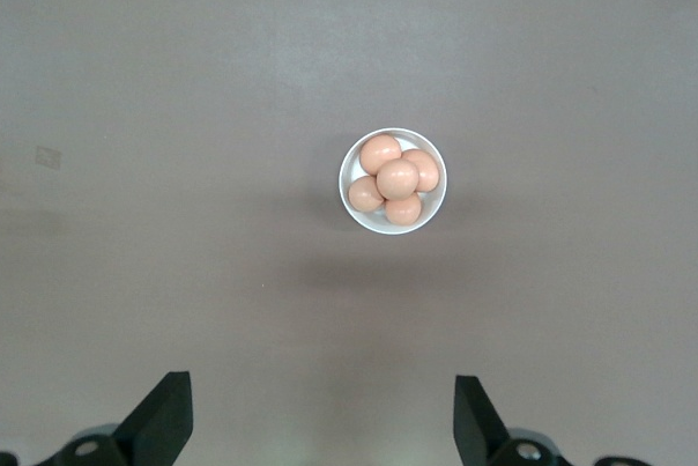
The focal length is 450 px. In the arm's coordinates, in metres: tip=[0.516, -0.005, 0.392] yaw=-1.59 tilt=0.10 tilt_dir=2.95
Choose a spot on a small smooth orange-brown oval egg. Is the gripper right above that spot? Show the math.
Small smooth orange-brown oval egg: at (380, 149)
Going straight down, the gripper lands at: (349, 207)
Gap right in the image ≈ 0.036 m
Gap up in the image ≈ 0.065 m
Image right, in the arm's axes = (cos(yaw), sin(yaw)) = (cos(-1.59), sin(-1.59)) = (-0.019, -1.000)
Image up, in the arm's axes = (-sin(yaw), cos(yaw)) = (1.000, -0.019)
Move = gap right × image right + gap up × image up = 0.036 × (-0.019, -1.000) + 0.065 × (1.000, -0.019) = (0.064, -0.037) m
Goal = tip + move = (0.516, -0.005) + (0.064, -0.037) = (0.580, -0.042) m
Distance to move = √(0.064² + (-0.037)²) = 0.074 m
Lined up (within 0.02 m)? 0.074 ≥ 0.02, so no
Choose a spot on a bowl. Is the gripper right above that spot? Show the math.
Bowl: at (375, 220)
Going straight down, the gripper lands at: (349, 207)
Gap right in the image ≈ 0.029 m
Gap up in the image ≈ -0.016 m
Image right, in the arm's axes = (cos(yaw), sin(yaw)) = (cos(-1.59), sin(-1.59)) = (-0.019, -1.000)
Image up, in the arm's axes = (-sin(yaw), cos(yaw)) = (1.000, -0.019)
Move = gap right × image right + gap up × image up = 0.029 × (-0.019, -1.000) + (-0.016) × (1.000, -0.019) = (-0.017, -0.029) m
Goal = tip + move = (0.516, -0.005) + (-0.017, -0.029) = (0.499, -0.034) m
Distance to move = √((-0.017)² + (-0.029)²) = 0.034 m
Lined up (within 0.02 m)? 0.034 ≥ 0.02, so no
